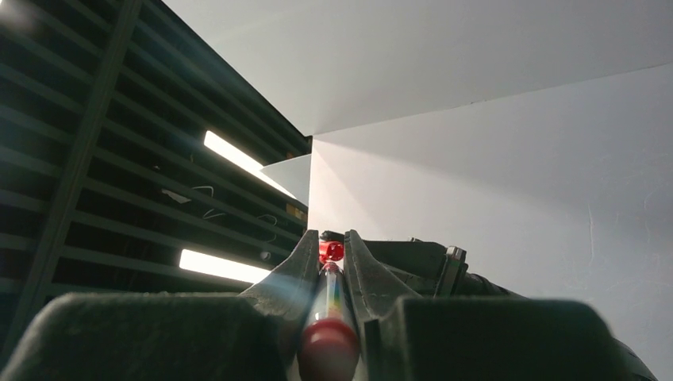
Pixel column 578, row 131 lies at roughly 67.8 cm from the camera.
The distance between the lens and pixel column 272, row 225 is 267.4 cm.
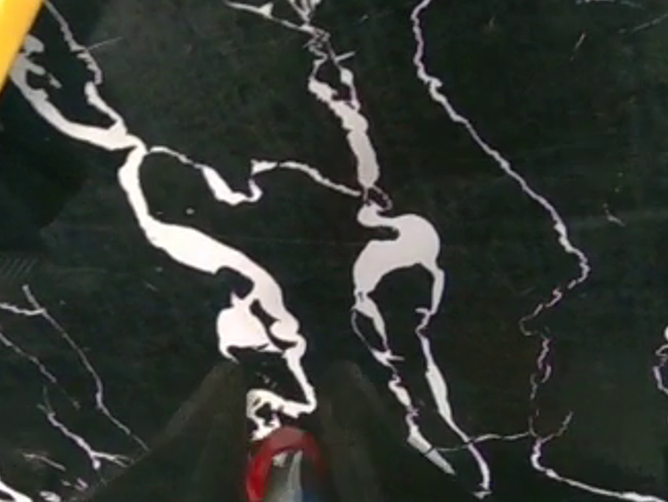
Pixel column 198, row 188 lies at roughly 18.6 cm from the camera.
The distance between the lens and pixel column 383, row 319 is 20.2 cm.
